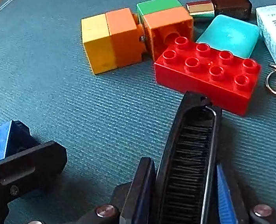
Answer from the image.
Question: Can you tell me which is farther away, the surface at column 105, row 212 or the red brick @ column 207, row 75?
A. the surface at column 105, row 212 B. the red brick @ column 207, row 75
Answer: B

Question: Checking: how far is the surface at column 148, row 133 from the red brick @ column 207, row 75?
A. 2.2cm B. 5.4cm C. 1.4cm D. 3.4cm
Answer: B

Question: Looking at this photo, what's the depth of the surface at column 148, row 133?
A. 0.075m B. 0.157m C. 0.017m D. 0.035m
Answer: B

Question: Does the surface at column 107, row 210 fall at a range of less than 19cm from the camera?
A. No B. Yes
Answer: B

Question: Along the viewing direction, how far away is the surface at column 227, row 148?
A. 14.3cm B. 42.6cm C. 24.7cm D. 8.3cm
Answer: A

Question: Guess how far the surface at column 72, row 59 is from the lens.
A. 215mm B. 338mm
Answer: A

